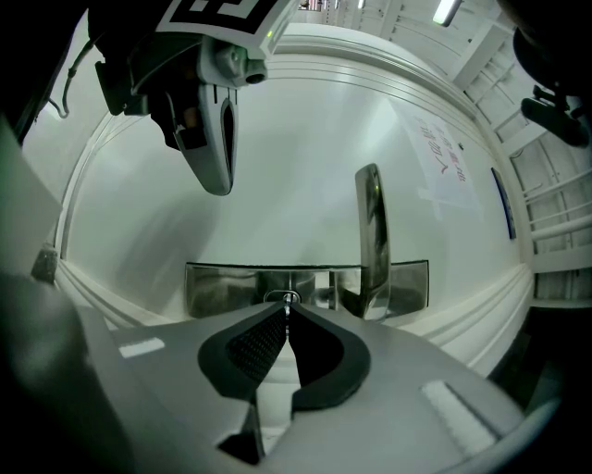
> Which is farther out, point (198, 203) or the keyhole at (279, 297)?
point (198, 203)
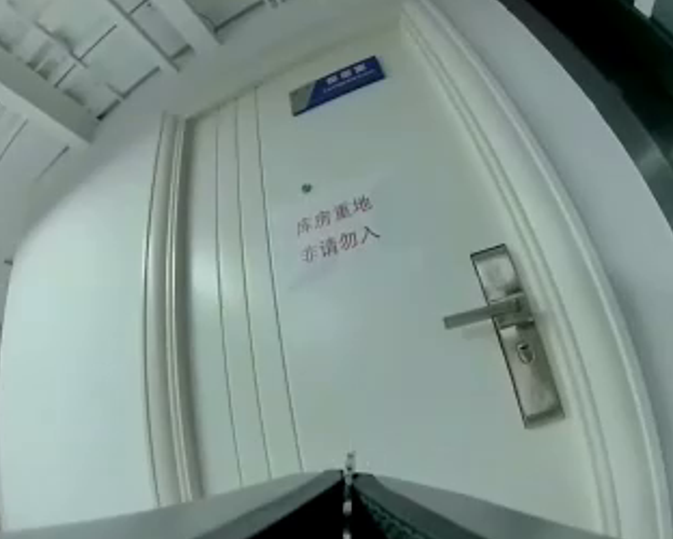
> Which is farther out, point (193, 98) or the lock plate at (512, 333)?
point (193, 98)
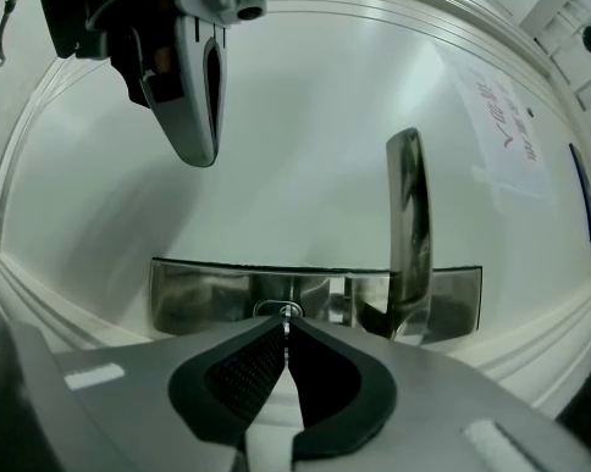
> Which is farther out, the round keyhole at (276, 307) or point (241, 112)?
point (241, 112)
